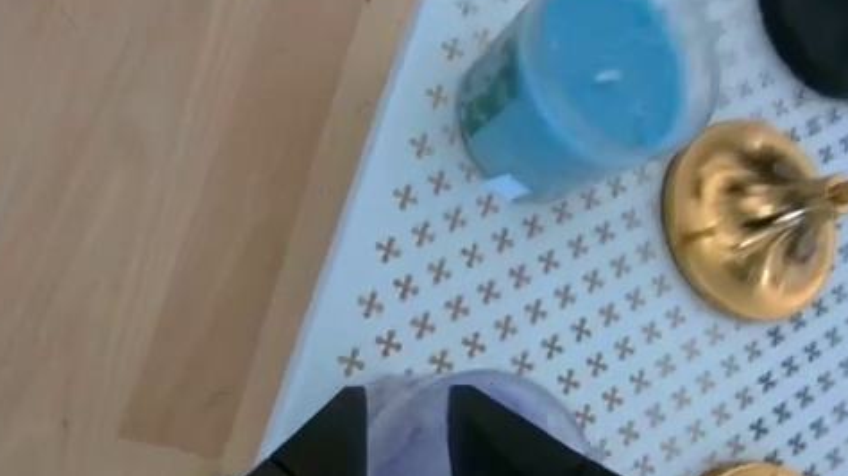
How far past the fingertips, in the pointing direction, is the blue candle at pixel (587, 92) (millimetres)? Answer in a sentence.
The blue candle at pixel (587, 92) lies ahead of the gripper tips, along the gripper axis, by 49 millimetres.
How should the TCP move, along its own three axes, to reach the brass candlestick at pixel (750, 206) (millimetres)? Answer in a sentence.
In the end effector's own frame, reaching the brass candlestick at pixel (750, 206) takes a move of 112 millimetres to the right, 24 millimetres up and 80 millimetres forward.
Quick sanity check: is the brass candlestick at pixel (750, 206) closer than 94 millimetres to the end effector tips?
no
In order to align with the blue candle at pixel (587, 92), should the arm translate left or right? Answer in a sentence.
The side of the gripper that the blue candle at pixel (587, 92) is on is the right.
